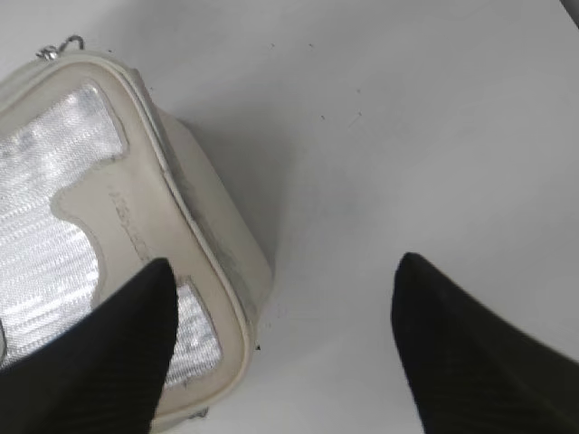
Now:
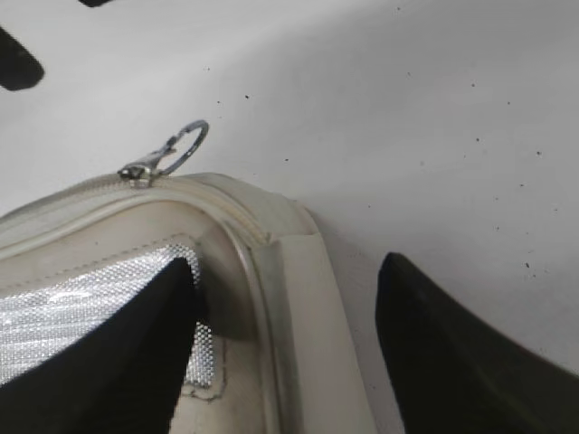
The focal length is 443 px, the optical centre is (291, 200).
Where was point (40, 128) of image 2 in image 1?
out of view
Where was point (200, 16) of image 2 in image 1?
[77, 16]
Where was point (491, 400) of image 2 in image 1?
on the gripper
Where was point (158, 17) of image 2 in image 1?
[45, 22]
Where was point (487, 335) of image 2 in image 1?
on the gripper
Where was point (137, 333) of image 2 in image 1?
on the gripper
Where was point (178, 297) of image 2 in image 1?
on the gripper
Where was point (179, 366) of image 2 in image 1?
on the gripper
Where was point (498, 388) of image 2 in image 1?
on the gripper
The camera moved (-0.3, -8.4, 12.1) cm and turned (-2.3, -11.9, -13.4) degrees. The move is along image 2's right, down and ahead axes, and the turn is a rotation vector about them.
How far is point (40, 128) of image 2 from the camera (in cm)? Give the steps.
Match in image 1: out of view, so can't triangulate
Depth by eye ≈ 28.3 cm
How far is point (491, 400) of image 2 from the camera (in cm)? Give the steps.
Match in image 1: it moves with the camera, so can't triangulate
Depth by eye ≈ 6.1 cm
